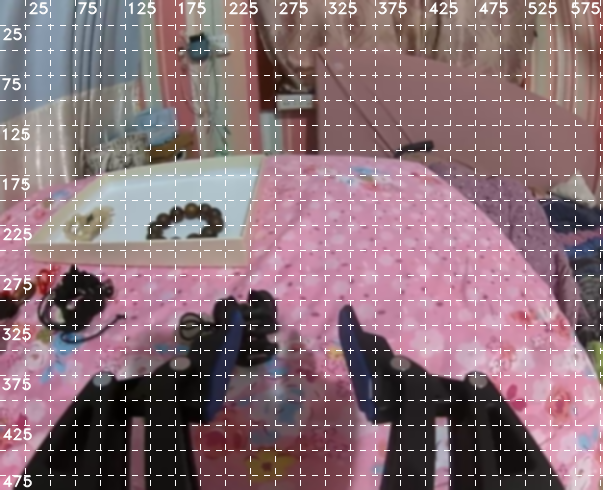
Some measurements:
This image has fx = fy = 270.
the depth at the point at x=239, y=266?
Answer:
25.1 cm.
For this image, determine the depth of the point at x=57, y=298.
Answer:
18.2 cm.
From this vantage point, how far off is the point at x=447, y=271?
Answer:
23.4 cm.
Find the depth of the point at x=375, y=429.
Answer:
12.8 cm.
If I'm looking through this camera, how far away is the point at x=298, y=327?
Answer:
19.3 cm.
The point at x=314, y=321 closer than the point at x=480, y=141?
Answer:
Yes.
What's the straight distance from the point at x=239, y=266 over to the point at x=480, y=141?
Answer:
121.6 cm.
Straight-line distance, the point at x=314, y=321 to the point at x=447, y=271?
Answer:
14.0 cm.
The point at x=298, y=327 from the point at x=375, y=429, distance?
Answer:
9.2 cm.
